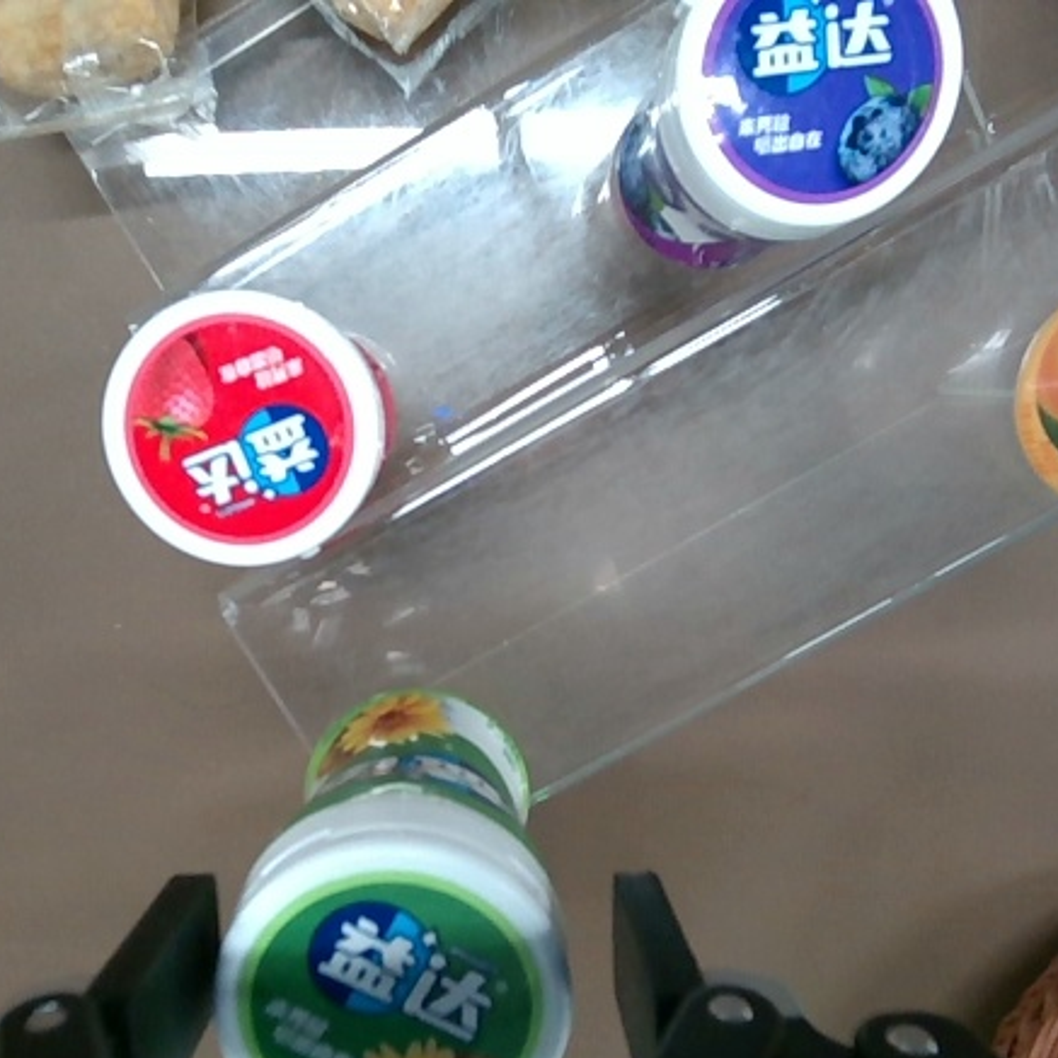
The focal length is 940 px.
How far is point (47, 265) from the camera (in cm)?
34.1
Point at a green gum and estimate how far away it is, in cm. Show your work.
Position in the image: (395, 984)
Opposite edges: (228, 927), (562, 927)
Apparent size = 562 - 228 = 334 px
Physical size ≈ 5.0 cm
Distance = focal length · physical size / apparent size = 940 · 5.0 / 334 = 14.1 cm
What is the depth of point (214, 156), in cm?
33.4
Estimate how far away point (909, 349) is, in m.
0.204
